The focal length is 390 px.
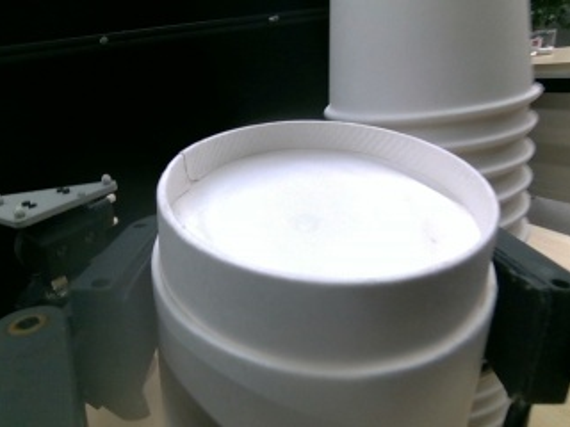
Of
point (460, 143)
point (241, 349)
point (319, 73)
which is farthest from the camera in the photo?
point (319, 73)

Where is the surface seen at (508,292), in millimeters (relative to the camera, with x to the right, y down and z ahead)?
(43, 15, 75)

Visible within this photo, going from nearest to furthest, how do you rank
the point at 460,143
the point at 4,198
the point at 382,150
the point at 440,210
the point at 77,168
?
the point at 440,210 → the point at 382,150 → the point at 460,143 → the point at 4,198 → the point at 77,168

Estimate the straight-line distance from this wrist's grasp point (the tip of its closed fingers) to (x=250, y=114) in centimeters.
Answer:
120.8

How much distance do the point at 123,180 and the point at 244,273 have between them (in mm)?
1183

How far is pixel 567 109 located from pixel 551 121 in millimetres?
65

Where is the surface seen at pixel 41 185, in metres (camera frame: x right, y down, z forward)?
(-0.666, -0.076, 1.035)

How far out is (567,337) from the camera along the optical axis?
69mm

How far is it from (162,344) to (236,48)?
49.47 inches

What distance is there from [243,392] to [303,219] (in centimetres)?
3.8

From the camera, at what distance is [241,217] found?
84 mm

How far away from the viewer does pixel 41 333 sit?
5.9 cm

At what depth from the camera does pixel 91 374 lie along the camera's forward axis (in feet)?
0.218

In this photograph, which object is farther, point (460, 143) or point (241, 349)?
point (460, 143)

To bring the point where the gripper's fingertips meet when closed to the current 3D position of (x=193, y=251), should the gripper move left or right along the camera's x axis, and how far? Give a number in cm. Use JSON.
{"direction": "left", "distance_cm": 2.0}

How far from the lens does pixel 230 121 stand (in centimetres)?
124.4

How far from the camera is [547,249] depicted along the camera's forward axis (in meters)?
0.469

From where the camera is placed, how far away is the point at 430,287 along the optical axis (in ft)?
0.188

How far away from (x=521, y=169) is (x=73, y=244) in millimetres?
239

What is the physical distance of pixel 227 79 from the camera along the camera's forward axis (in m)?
1.209

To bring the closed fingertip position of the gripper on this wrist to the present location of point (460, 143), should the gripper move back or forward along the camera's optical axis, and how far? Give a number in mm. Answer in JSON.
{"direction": "forward", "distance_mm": 32}

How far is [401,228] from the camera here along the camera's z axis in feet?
0.271

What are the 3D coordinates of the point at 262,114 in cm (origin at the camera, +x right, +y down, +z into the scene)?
(-7.5, -32.9, 128.6)

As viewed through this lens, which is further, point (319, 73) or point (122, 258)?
point (319, 73)

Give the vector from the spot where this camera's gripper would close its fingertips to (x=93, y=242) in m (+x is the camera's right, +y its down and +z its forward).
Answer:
(-0.128, 0.012, 0.131)

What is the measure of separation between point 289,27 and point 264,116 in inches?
11.76

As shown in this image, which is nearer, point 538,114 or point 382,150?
point 382,150
